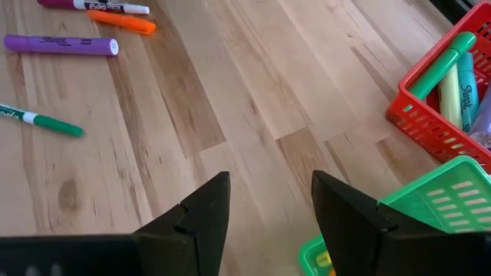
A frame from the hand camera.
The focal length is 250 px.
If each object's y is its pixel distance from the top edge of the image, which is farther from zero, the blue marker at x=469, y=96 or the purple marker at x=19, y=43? the blue marker
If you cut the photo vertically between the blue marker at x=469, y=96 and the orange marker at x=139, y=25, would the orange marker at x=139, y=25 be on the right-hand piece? no
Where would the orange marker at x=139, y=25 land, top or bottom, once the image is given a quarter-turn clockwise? top
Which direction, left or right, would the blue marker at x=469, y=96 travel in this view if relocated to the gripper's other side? left
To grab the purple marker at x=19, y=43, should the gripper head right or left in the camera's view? left
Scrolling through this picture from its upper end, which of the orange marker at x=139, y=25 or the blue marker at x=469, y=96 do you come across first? the orange marker
